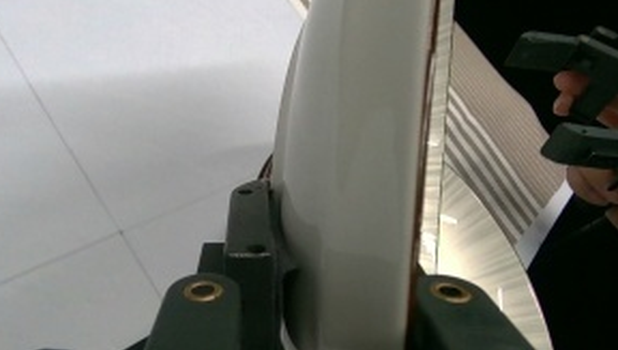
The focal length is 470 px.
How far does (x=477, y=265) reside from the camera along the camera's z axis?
276 millimetres

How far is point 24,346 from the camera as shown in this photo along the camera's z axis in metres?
0.134

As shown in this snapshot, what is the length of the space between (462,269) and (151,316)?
0.595 ft

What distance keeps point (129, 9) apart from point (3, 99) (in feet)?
0.320

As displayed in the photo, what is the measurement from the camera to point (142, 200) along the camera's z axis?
7.48 inches

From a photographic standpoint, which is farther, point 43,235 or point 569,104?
point 569,104

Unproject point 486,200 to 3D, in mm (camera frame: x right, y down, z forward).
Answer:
(137, 21, 382)

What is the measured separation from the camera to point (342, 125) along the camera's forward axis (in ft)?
0.220

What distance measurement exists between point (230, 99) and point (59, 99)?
3.74 inches

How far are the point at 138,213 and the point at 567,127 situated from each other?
25.8 cm

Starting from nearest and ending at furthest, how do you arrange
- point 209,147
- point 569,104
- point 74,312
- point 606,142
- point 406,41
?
point 406,41
point 74,312
point 209,147
point 606,142
point 569,104

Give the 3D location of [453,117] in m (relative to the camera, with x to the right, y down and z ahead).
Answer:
(0.125, -0.050, 0.428)

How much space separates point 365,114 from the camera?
66 mm

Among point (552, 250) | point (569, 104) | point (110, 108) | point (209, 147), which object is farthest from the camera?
point (552, 250)

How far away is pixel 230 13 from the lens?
0.304 m

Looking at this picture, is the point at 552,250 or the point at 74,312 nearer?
the point at 74,312

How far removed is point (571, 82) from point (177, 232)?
27.8cm

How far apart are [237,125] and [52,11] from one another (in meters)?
0.105

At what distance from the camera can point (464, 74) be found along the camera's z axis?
50.0cm

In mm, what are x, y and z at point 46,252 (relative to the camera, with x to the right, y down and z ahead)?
(-93, 27, 153)

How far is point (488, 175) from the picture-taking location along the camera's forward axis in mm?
408

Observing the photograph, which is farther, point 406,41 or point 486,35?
point 486,35

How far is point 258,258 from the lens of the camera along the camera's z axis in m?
0.079
